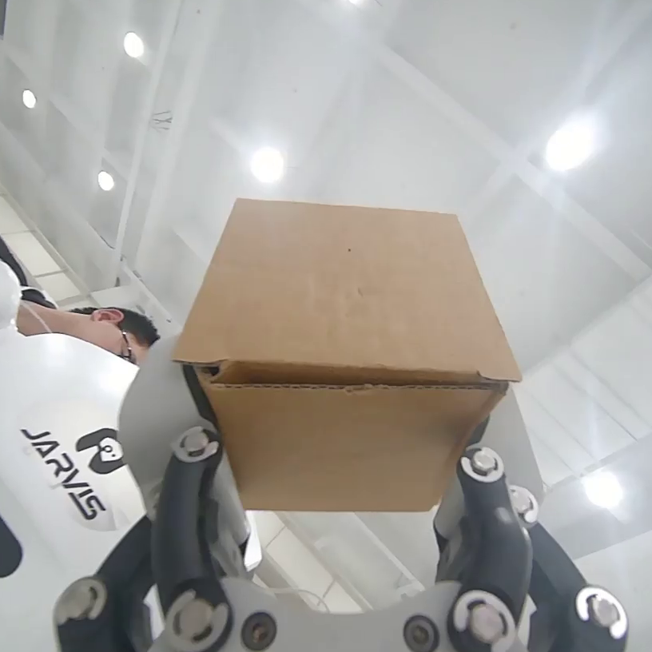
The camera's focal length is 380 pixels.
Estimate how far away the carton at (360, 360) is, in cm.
9.1
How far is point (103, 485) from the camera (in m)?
0.23
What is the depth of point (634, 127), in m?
4.69
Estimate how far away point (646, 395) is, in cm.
560.7
